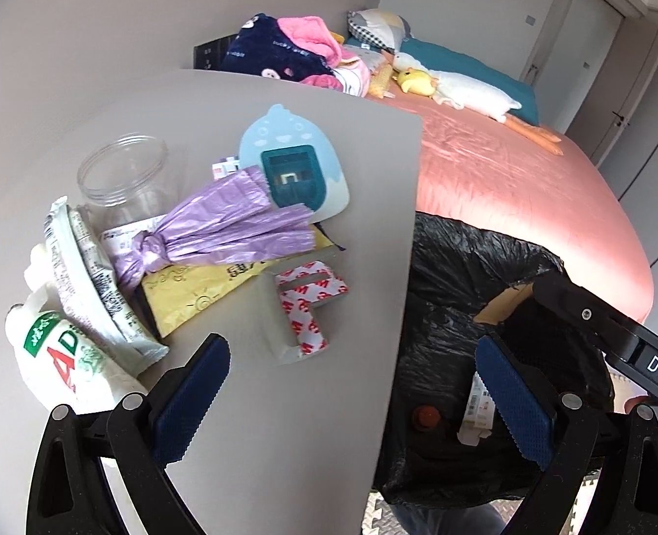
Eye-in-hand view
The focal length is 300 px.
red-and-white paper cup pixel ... No red-and-white paper cup in view
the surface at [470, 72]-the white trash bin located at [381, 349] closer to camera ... Not in frame
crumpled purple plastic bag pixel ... [216, 237]
